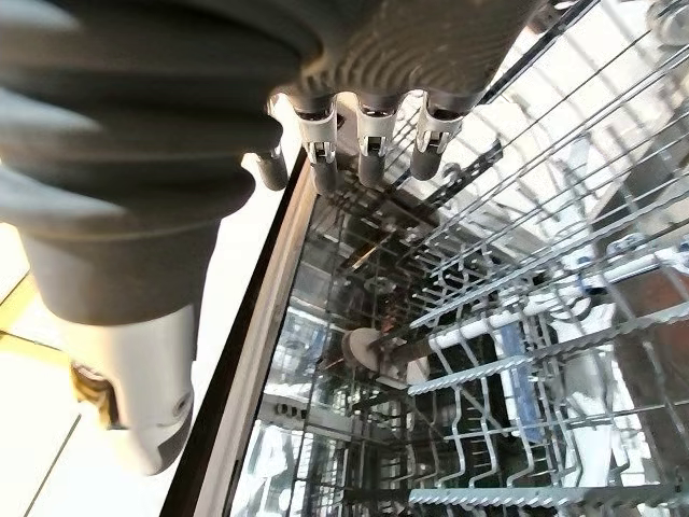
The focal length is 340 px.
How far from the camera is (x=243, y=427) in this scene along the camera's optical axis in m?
0.232

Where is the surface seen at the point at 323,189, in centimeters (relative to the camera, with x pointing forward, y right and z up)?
(18.2, -0.2, 4.6)

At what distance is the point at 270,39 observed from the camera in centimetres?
5.1

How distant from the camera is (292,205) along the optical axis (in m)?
0.382

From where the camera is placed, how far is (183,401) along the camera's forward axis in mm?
83

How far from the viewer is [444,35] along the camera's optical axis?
67mm

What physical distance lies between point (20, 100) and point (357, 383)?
41.8 centimetres

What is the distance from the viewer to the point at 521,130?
468 mm

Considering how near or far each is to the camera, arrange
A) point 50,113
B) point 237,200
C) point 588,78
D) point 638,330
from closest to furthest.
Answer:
point 50,113 → point 237,200 → point 638,330 → point 588,78

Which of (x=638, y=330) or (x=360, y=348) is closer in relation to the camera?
(x=638, y=330)

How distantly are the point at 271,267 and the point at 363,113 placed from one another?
20.2cm

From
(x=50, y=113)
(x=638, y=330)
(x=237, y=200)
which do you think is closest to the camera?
(x=50, y=113)

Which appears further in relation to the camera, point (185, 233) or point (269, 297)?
point (269, 297)

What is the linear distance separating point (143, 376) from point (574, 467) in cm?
33.2

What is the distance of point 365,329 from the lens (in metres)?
0.470

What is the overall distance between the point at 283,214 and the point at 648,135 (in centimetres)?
37.6

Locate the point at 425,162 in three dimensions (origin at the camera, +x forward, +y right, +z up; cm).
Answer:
(16.1, 4.6, 5.3)

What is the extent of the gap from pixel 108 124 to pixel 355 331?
17.03 inches

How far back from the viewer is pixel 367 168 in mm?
177

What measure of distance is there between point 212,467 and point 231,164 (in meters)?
0.209

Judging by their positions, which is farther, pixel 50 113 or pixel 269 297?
pixel 269 297

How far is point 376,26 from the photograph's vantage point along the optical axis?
0.064 m

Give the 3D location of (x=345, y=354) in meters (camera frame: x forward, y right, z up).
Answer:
(0.434, 0.022, -0.102)
